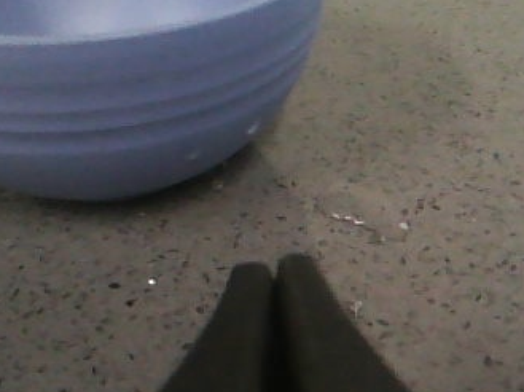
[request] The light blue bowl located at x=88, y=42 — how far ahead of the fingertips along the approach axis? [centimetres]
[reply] Approximately 8.1 centimetres.
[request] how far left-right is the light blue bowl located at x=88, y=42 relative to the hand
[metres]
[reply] Left: 0.045 metres.
